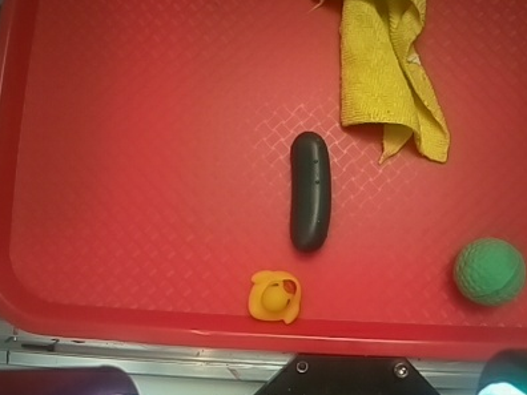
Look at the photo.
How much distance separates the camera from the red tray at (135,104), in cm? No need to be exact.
Roughly 29 cm from the viewpoint.
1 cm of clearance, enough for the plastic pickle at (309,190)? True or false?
false
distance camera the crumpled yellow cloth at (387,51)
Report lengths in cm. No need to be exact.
It's 27 cm away.
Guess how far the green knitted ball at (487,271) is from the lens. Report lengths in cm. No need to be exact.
It's roughly 25 cm from the lens.
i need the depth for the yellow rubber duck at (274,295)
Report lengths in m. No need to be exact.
About 0.26 m from the camera.
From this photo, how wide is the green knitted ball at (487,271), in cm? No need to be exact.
It measures about 4 cm.
